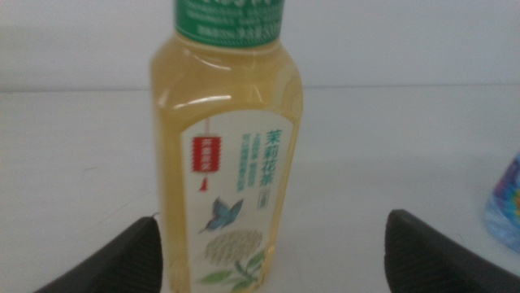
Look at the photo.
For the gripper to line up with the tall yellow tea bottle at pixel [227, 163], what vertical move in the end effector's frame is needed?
Up: 12 millimetres
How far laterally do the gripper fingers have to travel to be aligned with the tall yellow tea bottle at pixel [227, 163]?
Left: 17 millimetres
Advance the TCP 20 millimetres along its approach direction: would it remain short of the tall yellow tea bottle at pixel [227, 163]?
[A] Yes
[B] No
[A] Yes
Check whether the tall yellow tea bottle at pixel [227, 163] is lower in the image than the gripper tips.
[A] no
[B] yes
[A] no
